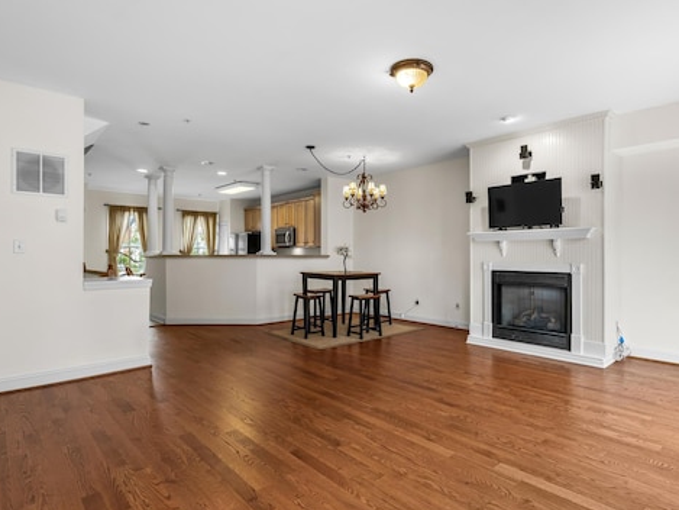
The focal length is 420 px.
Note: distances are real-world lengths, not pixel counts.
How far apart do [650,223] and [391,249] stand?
13.3 feet

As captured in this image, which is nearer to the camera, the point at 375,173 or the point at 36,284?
the point at 36,284

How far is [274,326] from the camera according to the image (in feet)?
22.2

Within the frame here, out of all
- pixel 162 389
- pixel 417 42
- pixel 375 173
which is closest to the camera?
pixel 417 42

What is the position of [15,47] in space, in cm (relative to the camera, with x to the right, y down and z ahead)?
(-230, -149, 318)

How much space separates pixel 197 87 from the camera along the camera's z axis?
384 cm

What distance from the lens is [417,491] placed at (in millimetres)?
1998

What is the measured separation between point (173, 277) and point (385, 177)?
4.06 m

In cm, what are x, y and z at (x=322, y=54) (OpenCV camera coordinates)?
(-12, -150, 312)

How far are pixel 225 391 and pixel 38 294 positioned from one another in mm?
1890

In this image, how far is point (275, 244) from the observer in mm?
9737

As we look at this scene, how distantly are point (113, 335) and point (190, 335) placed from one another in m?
1.86

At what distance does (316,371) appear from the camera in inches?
162

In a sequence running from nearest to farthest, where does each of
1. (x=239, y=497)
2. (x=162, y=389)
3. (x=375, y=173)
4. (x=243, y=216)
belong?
(x=239, y=497), (x=162, y=389), (x=375, y=173), (x=243, y=216)

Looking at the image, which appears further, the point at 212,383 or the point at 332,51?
the point at 212,383

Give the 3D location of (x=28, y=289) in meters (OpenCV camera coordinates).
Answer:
(-2.68, 0.30, 3.83)

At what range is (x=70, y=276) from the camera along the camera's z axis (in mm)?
4039

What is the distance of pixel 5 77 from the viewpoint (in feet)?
12.1

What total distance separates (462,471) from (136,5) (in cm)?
327

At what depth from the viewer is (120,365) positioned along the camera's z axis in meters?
4.29

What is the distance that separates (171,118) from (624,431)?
16.5ft

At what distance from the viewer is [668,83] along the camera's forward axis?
3.43m

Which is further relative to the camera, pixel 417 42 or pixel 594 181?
pixel 594 181
